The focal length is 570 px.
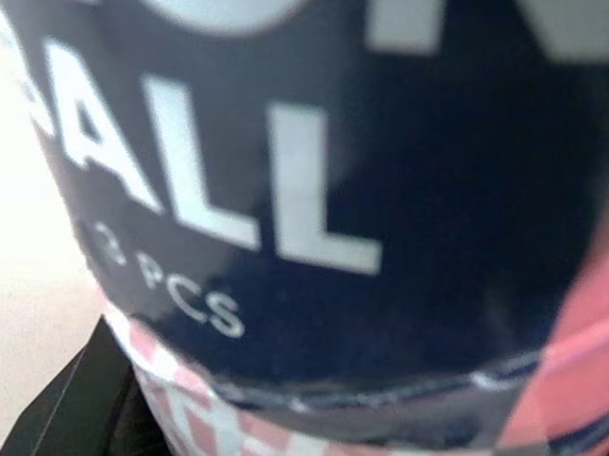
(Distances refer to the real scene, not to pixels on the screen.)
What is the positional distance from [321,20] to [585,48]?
0.016 metres

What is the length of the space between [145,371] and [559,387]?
1.59 inches

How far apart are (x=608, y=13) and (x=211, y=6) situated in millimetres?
23

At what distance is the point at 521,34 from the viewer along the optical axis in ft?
0.106

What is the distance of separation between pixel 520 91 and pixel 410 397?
2.8 centimetres

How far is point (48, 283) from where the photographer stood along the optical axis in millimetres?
119

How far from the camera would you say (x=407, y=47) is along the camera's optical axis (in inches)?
1.30

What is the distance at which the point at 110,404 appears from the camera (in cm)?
6.3

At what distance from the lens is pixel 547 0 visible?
0.032 metres

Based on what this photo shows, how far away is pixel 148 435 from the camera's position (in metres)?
0.068

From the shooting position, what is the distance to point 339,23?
3.3 centimetres

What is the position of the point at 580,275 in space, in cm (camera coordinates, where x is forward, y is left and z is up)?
(4.4, -2.2, -0.4)

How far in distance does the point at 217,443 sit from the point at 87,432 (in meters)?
0.015

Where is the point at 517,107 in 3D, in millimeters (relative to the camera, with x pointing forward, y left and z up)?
(34, -13, 7)

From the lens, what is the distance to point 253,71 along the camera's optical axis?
0.115 feet

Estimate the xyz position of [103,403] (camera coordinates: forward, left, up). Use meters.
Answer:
(0.063, 0.022, -0.019)

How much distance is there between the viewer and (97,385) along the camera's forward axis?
6.5cm
